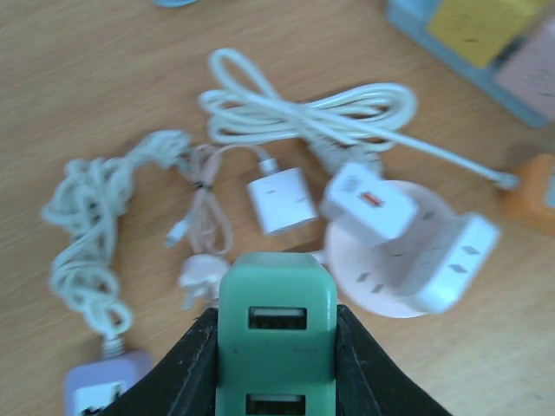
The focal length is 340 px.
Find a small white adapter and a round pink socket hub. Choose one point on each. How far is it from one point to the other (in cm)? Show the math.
Small white adapter: pixel (279, 201), depth ~ 25.7 cm
Round pink socket hub: pixel (373, 277), depth ~ 24.1 cm
Gap in the image plane ~ 8.6 cm
Depth gap = 25.7 - 24.1 = 1.6 cm
Distance = sqrt(gap in the image plane**2 + depth gap**2) = sqrt(8.6**2 + 1.6**2) = 8.7 cm
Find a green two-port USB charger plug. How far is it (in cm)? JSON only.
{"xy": [276, 346], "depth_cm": 7.5}
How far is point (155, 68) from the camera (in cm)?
31.7
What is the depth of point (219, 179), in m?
0.290
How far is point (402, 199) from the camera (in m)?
0.202
